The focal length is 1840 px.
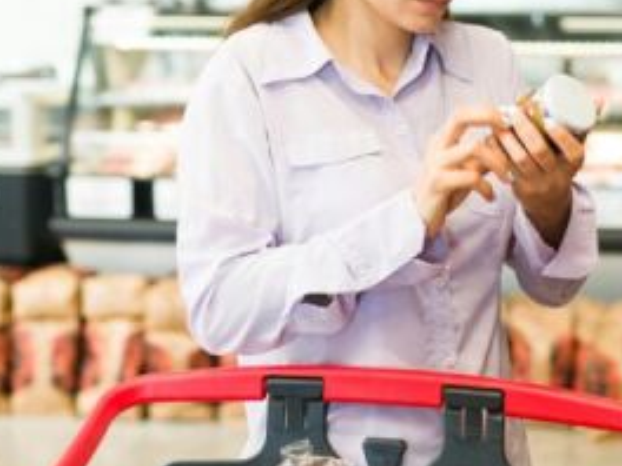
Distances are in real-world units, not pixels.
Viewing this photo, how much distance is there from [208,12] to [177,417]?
62.8 inches

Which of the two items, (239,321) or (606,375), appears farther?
(606,375)

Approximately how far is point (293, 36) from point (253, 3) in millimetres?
89

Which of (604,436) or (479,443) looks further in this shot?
(604,436)

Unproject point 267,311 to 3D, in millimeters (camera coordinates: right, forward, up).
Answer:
(-53, 2262, -96)

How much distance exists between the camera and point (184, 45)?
7260 mm

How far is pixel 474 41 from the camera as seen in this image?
250 centimetres

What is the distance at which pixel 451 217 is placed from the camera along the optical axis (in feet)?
7.83

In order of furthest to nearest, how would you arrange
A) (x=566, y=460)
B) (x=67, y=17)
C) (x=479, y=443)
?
(x=67, y=17)
(x=566, y=460)
(x=479, y=443)

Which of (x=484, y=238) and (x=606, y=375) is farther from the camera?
(x=606, y=375)

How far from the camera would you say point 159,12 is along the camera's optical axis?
738cm

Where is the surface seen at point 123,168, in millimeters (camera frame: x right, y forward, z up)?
(-719, 7200, 250)

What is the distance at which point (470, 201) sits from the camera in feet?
7.94

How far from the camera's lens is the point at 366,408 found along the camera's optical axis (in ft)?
7.58

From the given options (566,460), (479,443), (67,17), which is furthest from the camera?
(67,17)

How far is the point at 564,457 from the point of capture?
6235 millimetres

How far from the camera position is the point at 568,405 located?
2136 mm

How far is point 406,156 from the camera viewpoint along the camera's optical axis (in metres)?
2.40

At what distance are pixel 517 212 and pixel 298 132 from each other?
1.08 feet

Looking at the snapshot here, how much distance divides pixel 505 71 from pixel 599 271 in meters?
4.46

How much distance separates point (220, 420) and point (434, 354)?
15.2 ft

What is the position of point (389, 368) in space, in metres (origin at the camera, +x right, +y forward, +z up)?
(0.10, 2.29, -0.17)

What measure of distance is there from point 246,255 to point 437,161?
1.06ft
